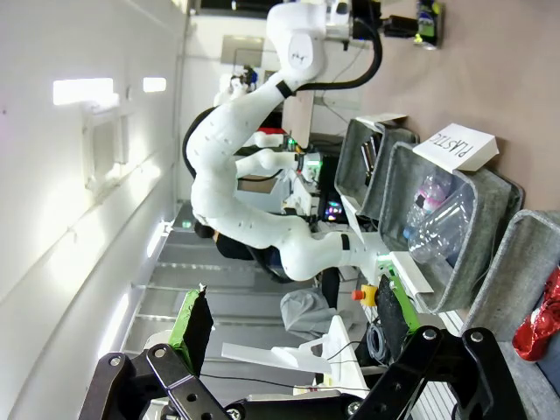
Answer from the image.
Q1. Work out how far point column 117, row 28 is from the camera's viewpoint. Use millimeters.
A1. About 2645 millimeters from the camera.

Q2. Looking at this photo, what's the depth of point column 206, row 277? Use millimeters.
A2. Estimated at 4435 millimeters.

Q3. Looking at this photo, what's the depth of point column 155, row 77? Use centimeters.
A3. That's 413.0 centimeters.

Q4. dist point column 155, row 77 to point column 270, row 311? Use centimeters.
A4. Just about 366.6 centimeters.

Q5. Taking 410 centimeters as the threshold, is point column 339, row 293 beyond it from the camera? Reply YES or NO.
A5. NO

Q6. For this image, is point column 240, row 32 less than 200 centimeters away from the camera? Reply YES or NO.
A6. NO

